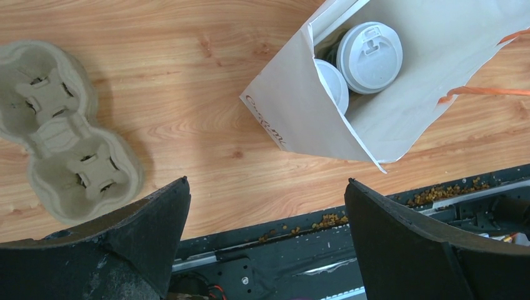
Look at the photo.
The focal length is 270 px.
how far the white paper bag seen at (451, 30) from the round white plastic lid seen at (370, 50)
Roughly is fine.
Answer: 0.09 m
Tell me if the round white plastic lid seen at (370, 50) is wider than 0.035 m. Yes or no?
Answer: yes
